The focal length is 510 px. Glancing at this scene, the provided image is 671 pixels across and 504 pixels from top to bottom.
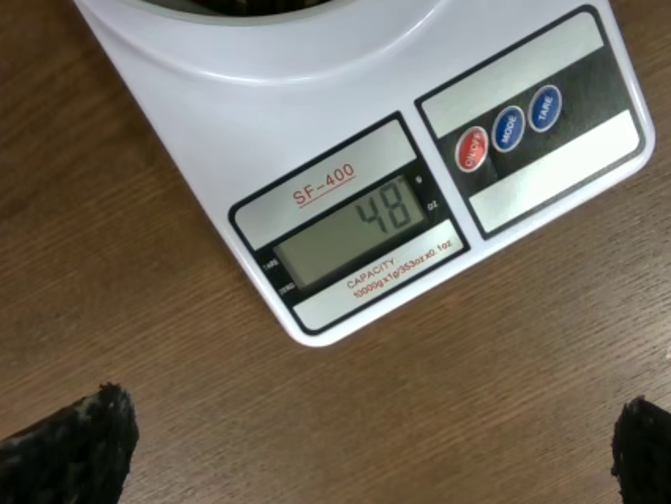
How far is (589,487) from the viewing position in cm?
21.5

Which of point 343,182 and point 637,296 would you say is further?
point 637,296

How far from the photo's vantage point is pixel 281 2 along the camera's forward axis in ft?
0.466

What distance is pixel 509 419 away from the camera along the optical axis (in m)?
0.211

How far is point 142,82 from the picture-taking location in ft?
0.549

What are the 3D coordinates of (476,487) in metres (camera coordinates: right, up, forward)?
(0.061, -0.101, 0.217)

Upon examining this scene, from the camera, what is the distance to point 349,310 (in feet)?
0.617

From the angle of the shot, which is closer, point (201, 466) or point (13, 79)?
point (13, 79)

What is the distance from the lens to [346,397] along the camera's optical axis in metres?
0.212

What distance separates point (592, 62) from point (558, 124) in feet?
0.076

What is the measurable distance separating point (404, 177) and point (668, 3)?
0.123m

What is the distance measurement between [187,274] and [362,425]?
9.4cm

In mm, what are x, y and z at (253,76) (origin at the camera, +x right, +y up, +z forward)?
(-25, 54, 159)

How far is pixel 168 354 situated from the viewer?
0.694 feet

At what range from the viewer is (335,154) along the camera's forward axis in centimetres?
17.3

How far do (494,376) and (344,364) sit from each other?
0.062 m

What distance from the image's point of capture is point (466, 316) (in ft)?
0.669

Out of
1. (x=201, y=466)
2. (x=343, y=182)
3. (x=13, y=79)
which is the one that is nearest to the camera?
(x=343, y=182)

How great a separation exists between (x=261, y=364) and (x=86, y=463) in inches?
4.81

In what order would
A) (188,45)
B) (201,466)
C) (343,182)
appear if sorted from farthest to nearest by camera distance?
(201,466) > (343,182) > (188,45)

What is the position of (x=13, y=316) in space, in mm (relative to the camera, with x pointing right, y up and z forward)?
(-125, -25, 211)

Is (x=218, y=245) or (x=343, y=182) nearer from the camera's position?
(x=343, y=182)

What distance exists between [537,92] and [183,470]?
202 millimetres
